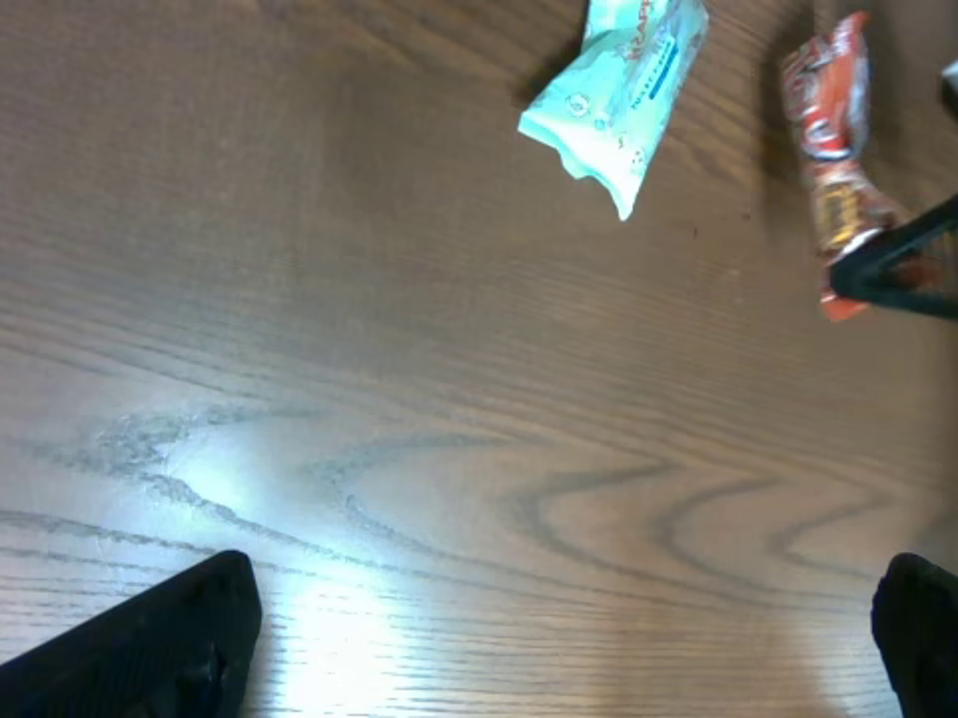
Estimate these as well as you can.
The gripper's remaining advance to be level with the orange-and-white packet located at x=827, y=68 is 33 cm.
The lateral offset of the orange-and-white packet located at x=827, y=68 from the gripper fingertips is 15 cm right.
